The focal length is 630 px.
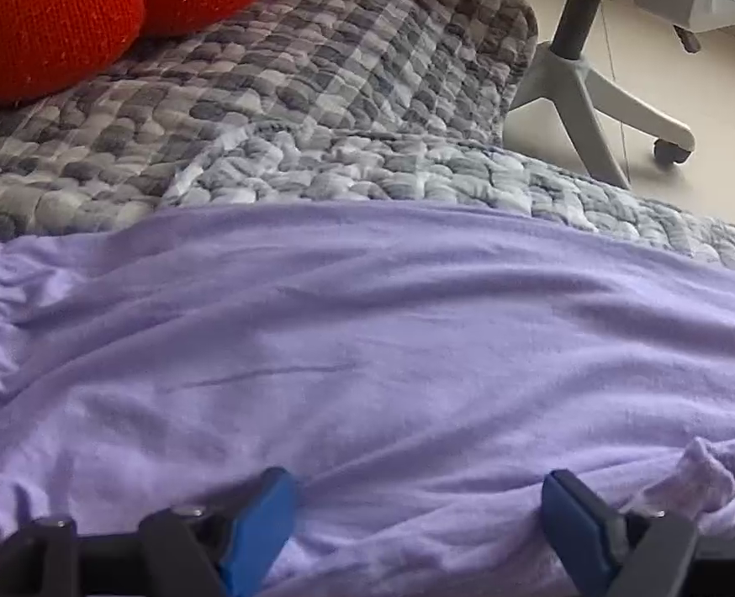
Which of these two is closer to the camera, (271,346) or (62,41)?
(271,346)

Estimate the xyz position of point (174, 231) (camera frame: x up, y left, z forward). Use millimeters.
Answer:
(23, 66, 207)

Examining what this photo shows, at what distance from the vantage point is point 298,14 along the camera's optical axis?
1.272 ft

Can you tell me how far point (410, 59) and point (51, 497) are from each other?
369 millimetres

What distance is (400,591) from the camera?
142mm

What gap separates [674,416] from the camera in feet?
0.632

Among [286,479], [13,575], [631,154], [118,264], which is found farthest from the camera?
[631,154]

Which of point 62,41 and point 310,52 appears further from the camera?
point 310,52

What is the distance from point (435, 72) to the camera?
1.447 ft

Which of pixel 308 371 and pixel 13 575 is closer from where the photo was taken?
pixel 13 575

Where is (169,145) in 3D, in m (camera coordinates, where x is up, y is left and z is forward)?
(0.071, 0.092, 0.277)

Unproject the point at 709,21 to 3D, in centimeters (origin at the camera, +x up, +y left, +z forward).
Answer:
(30.9, -36.4, 56.4)

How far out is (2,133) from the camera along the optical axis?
0.274m

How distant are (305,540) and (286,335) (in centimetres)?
6.2

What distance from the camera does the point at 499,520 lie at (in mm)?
152

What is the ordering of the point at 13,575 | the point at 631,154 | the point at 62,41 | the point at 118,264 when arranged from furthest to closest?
the point at 631,154, the point at 62,41, the point at 118,264, the point at 13,575

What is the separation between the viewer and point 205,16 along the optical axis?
0.324 meters

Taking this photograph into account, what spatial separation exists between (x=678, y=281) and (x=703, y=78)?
1.469m

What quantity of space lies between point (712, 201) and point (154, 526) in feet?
3.804

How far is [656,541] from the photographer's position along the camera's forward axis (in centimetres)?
8.3

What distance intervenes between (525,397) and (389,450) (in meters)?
0.047

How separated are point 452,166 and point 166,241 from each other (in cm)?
13.0

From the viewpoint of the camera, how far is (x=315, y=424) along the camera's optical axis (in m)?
0.171
